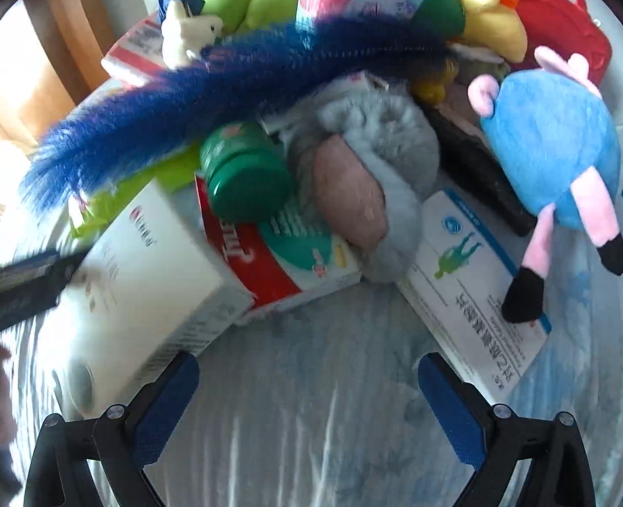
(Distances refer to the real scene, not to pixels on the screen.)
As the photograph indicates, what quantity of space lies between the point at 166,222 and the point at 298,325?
87 millimetres

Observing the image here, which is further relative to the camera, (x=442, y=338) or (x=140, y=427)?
(x=442, y=338)

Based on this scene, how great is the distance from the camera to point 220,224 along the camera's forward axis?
147 mm

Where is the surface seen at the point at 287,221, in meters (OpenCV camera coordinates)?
(-0.014, -0.018, 0.151)

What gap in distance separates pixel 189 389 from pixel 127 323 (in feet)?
0.132

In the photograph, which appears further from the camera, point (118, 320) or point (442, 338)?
point (442, 338)

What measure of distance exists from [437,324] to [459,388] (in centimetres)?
6.3

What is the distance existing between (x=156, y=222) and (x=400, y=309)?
141mm

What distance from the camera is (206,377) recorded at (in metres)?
0.125

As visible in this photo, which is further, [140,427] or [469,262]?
[469,262]

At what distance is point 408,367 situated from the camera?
0.132 m

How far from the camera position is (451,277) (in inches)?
5.68

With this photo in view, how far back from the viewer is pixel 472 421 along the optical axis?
0.058m

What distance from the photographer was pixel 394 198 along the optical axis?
128 mm

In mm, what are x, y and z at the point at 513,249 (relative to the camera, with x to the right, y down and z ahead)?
(154, -6, 161)

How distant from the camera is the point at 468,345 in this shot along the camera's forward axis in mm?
126

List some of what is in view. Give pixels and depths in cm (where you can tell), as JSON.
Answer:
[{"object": "desk", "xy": [314, 435]}, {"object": "blue plush toy", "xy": [552, 154]}, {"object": "white box", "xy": [141, 280], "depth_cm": 10.1}, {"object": "long blue duster", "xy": [185, 102]}]

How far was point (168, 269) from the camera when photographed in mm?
101
